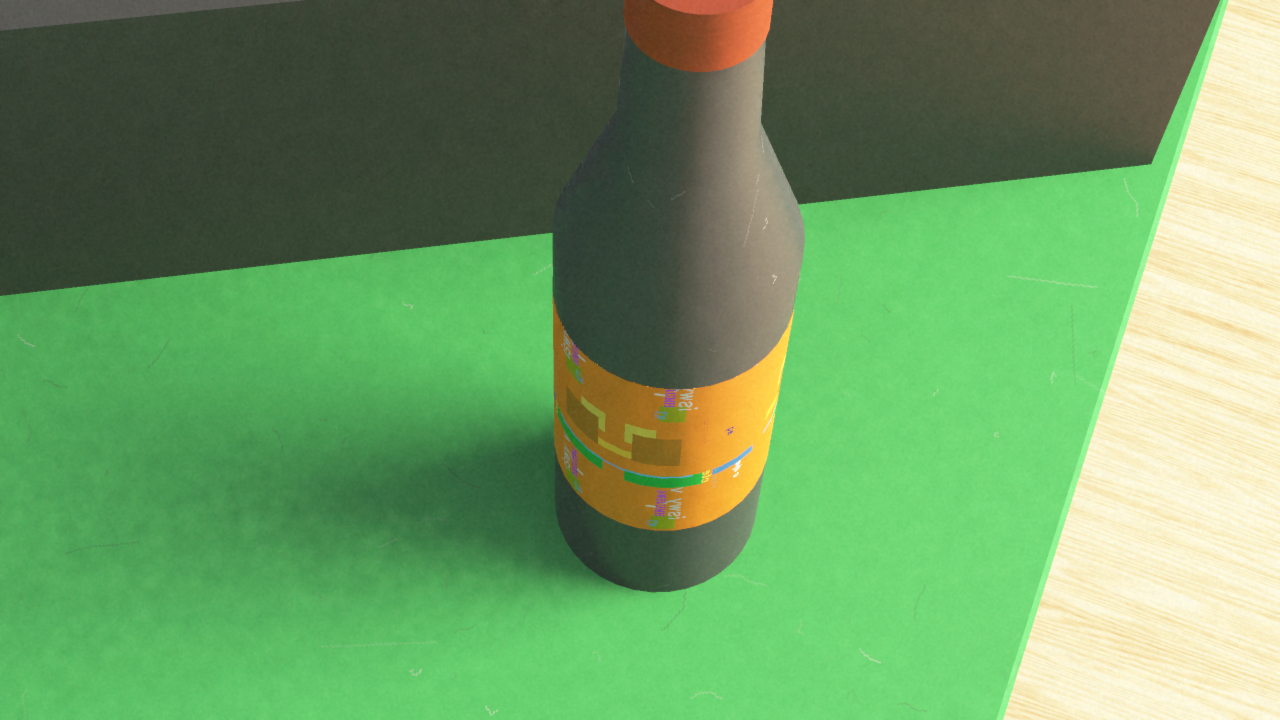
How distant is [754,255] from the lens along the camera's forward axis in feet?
1.439

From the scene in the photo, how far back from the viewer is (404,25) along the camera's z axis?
53.4cm

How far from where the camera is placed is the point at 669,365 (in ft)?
1.496

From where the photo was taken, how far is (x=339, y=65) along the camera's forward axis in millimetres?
543

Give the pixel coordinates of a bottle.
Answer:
[673, 302]

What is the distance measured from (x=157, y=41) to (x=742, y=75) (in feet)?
0.653

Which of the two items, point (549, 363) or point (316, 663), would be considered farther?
point (549, 363)

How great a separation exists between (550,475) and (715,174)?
18.5cm

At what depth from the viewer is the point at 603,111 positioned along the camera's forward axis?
58.0 centimetres

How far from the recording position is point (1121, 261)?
63.0 centimetres

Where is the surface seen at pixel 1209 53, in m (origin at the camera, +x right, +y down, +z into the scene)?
(0.198, -0.107, 0.679)

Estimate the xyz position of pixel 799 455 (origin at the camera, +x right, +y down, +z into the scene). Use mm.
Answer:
(48, 29, 589)

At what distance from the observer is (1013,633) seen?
22.06 inches

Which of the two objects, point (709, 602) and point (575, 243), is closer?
point (575, 243)

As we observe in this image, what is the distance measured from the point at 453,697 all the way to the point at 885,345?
0.175m

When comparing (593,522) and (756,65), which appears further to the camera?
(593,522)

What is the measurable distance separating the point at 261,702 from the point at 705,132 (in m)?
0.230

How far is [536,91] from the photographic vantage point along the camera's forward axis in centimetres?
56.7
